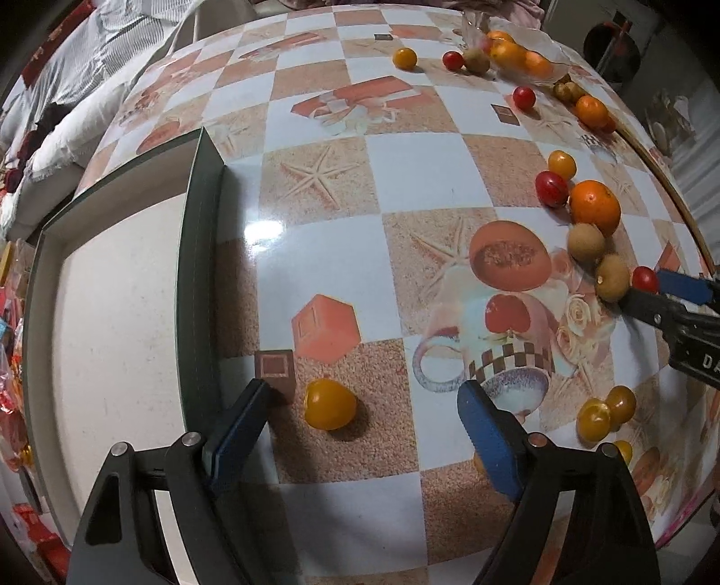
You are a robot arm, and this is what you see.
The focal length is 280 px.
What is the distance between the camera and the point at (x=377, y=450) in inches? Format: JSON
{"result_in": 4}
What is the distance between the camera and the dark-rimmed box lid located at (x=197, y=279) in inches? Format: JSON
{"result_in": 4}
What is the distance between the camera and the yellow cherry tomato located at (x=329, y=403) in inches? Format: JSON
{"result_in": 4}
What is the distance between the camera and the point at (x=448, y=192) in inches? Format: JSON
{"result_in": 6}
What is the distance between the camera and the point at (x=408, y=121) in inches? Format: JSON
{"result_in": 6}
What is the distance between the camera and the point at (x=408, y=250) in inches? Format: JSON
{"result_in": 5}
